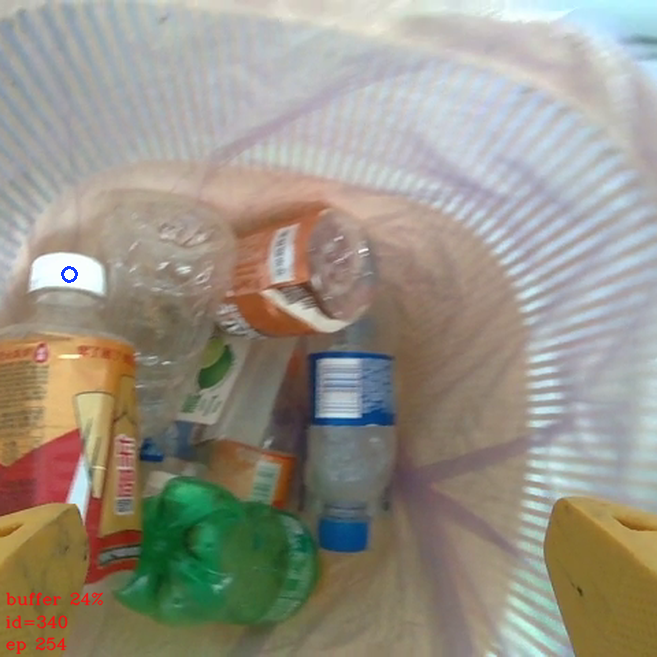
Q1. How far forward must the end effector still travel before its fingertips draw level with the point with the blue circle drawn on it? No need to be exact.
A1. 14 cm

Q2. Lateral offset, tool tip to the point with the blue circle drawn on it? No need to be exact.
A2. left: 10 cm

